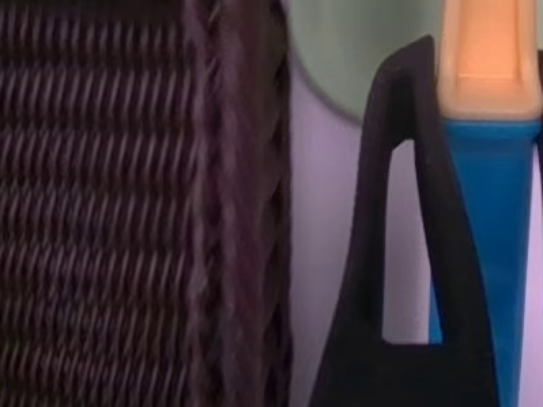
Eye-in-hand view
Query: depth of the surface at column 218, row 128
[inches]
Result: About 8.4 in.
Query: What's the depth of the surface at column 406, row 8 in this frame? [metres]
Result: About 0.278 m.
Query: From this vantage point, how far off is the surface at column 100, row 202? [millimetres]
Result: About 347 mm.
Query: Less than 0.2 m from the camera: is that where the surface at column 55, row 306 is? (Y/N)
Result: N.
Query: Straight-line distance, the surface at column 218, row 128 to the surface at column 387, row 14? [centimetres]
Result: About 9.6 cm.
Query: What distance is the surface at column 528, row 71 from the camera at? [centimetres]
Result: About 11.6 cm.
